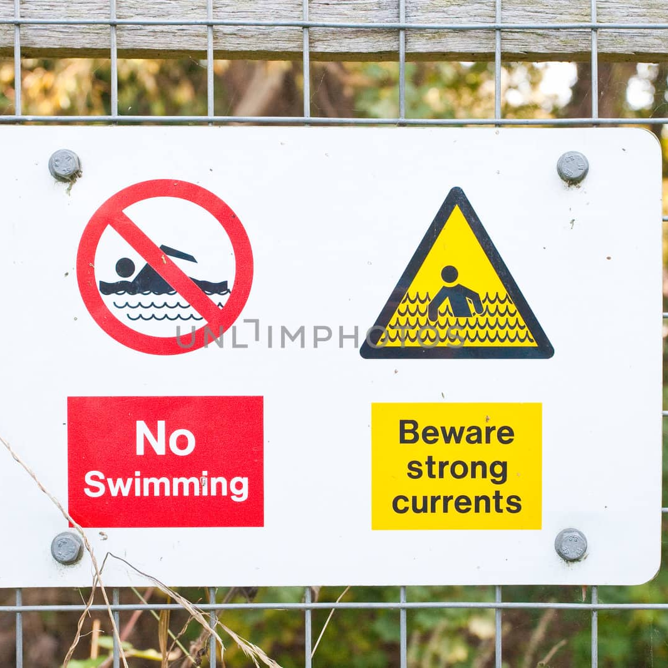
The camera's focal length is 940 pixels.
Before I do anything, I need to know how wide the yellow label located at x=456, y=466 is. Tell me briefly.
=> It measures about 9.8cm.
what is distance between the red prohibition circle located at x=164, y=267 and the yellow label located at x=456, y=466
Tell me briefly.
=> About 20.5cm apart.
Before I do anything, I need to know how wide the red prohibition circle located at x=164, y=267 is. Tell me briefly.
=> roughly 10.2cm
the yellow warning triangle located at x=456, y=298 how wide
Tell me briefly.
=> Close to 9.7cm.
need distance the yellow warning triangle located at x=456, y=298 to the white sign board located at x=319, y=357
Tell me briefly.
=> Roughly 8.7cm in a straight line.
